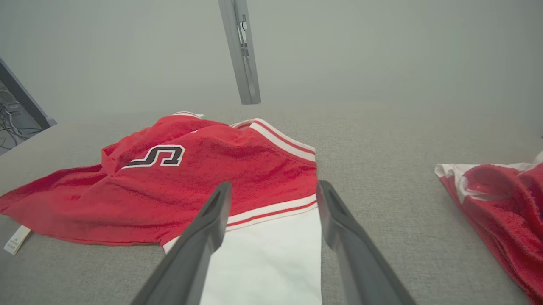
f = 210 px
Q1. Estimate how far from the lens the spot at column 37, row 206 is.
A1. about 22.7 centimeters

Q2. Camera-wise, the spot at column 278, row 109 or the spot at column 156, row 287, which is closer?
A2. the spot at column 156, row 287

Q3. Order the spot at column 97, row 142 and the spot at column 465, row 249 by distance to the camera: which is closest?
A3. the spot at column 465, row 249

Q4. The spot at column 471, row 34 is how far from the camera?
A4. about 49.9 centimeters

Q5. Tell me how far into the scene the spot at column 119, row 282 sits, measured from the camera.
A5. about 18.6 centimeters

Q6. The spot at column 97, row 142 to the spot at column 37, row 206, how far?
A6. about 18.3 centimeters

